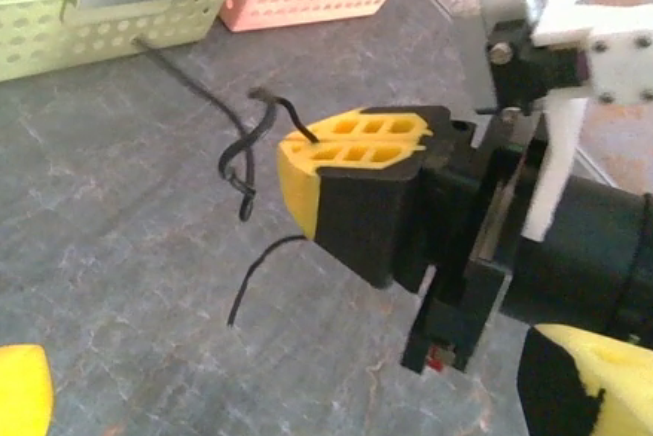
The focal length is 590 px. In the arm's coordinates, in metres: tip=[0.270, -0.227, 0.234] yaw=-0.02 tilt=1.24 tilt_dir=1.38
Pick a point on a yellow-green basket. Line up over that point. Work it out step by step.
Yellow-green basket: at (33, 20)
Spot straight below the gripper: below the picture
Error right in the picture ≈ -0.087 m
Error up in the picture ≈ 0.243 m
Picture right, in the arm's axes = (cos(yaw), sin(yaw)) = (cos(-0.02), sin(-0.02)) = (1.000, -0.020)
Picture up, in the arm's axes = (-sin(yaw), cos(yaw)) = (0.020, 1.000)
Move = error right · picture right + error up · picture up = -0.087 · (1.000, -0.020) + 0.243 · (0.020, 1.000) = (-0.082, 0.245) m
Goal = tip + move = (0.270, -0.227) + (-0.082, 0.245) = (0.188, 0.018) m
Distance to move = √((-0.082)² + 0.245²) = 0.258 m
Lined up already (within 0.02 m)? 0.258 ≥ 0.02, so no
